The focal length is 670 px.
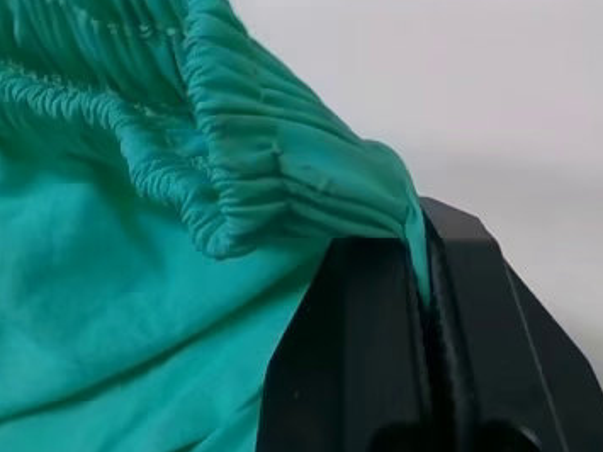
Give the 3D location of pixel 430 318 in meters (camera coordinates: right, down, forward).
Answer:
(0.014, 0.010, 0.072)

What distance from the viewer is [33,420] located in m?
0.14

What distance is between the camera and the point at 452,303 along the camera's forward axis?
0.07 meters

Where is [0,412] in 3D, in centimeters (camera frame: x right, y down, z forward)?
(-6.0, 3.7, 14.0)

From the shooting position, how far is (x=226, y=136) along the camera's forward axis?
0.08 metres

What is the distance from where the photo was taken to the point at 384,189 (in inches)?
3.06

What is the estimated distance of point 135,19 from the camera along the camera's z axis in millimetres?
84

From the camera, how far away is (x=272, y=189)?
77 millimetres

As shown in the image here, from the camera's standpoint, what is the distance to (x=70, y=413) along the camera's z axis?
0.13 m

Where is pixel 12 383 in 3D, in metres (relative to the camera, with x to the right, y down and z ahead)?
(-0.057, 0.031, 0.137)

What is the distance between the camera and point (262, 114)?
7.8 cm

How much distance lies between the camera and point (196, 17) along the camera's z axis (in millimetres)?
78
